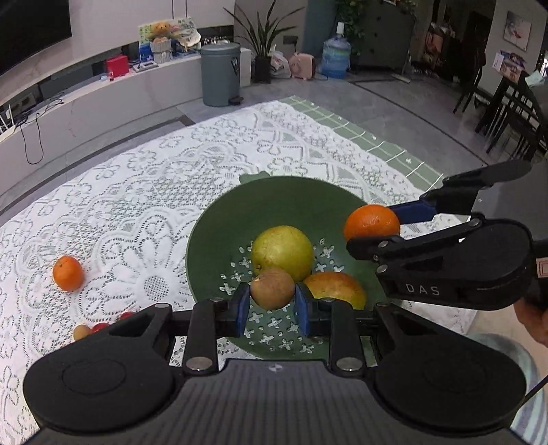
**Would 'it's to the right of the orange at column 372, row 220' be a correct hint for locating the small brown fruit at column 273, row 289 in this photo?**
no

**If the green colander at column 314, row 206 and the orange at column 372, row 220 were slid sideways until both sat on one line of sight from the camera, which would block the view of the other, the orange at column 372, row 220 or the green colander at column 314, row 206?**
the orange

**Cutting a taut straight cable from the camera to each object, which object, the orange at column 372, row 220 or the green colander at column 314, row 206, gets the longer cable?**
the green colander

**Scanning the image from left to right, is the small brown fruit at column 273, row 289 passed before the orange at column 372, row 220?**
yes

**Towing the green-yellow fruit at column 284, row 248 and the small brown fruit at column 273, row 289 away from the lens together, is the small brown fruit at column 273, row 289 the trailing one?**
yes

